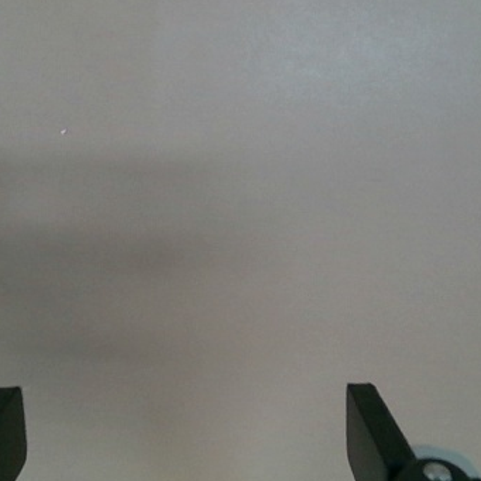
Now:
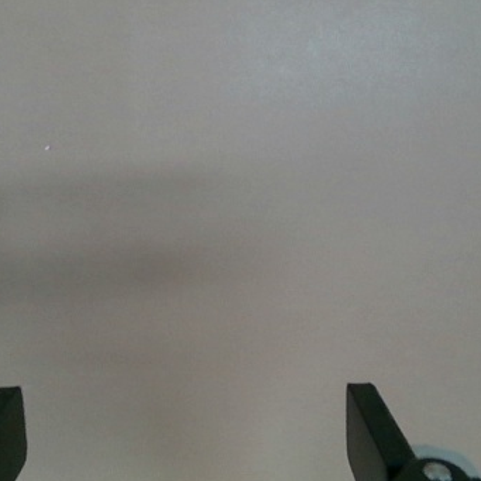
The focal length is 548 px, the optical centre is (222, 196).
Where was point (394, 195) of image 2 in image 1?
[412, 208]
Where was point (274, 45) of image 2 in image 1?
[305, 46]
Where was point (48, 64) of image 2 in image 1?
[72, 44]
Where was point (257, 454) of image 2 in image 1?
[248, 457]
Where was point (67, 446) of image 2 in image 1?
[56, 433]
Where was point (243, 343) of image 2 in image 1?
[245, 344]
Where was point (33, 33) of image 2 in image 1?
[59, 11]
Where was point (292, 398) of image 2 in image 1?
[289, 404]
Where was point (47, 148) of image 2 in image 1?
[63, 130]
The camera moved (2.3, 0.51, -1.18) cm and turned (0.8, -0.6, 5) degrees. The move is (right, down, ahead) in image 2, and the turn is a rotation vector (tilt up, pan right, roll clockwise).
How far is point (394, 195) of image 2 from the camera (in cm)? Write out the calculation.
Same point in image 1: (412, 208)
Lens distortion: small
Corrected for the turn = (412, 208) rotated by (-0.8, 0.6, -5) degrees = (419, 199)
Shift in x = 419 − 394 = 25 px
Pixels from centre = 419 − 222 = 197 px
Depth = (focal length × move right − pixels from centre × move ahead) / shift = (548 × 2.3 − 197 × (-1.18)) / 25 = (1260.4 − (-232.46)) / 25 = 1492.86 / 25 = 59.7 cm
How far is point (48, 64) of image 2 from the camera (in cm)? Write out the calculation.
Same point in image 1: (72, 44)
Lens distortion: small
Corrected for the turn = (72, 44) rotated by (-0.8, 0.6, -5) degrees = (66, 66)
Shift in x = 66 − 48 = 18 px
Pixels from centre = 66 − 222 = -156 px
Depth = (focal length × move right − pixels from centre × move ahead) / shift = (548 × 2.3 − (-156) × (-1.18)) / 18 = (1260.4 − 184.08) / 18 = 1076.32 / 18 = 59.8 cm
